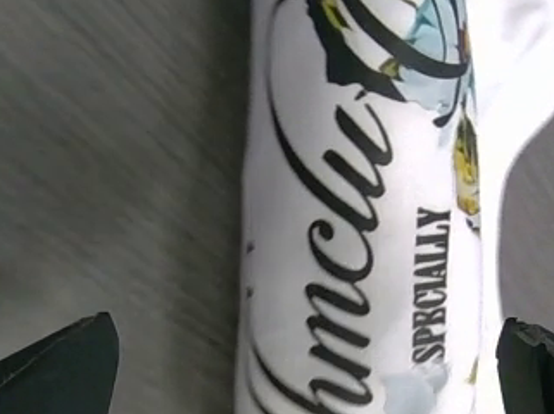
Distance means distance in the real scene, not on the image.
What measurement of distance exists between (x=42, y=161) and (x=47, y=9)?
3.7 cm

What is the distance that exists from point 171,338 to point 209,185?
4.8cm

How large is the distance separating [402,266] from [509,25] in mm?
145

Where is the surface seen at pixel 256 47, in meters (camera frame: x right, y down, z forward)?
(-0.005, -0.043, 0.187)

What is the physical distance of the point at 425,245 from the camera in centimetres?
18.1

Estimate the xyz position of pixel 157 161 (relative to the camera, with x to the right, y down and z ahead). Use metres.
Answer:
(-0.033, -0.013, 0.195)

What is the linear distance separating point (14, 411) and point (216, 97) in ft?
0.40

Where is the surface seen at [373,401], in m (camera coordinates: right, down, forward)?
(0.027, 0.055, 0.186)

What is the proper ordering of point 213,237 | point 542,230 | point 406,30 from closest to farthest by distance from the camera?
1. point 406,30
2. point 213,237
3. point 542,230

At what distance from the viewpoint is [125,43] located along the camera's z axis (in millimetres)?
185

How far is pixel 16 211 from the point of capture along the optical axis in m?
0.17

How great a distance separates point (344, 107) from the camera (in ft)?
0.57

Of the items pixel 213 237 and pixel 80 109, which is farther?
pixel 213 237

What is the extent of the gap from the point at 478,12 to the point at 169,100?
13.7cm

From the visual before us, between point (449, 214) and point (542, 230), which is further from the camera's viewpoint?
point (542, 230)

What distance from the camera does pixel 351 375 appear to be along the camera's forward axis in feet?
0.61

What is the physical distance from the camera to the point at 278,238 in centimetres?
18.3

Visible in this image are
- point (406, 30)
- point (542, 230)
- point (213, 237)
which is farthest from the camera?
point (542, 230)

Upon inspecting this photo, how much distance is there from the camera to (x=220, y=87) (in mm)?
205

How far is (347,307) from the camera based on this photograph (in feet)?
0.60

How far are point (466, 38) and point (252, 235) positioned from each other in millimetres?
80

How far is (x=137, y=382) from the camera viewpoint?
19.9cm

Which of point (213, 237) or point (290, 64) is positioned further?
point (213, 237)
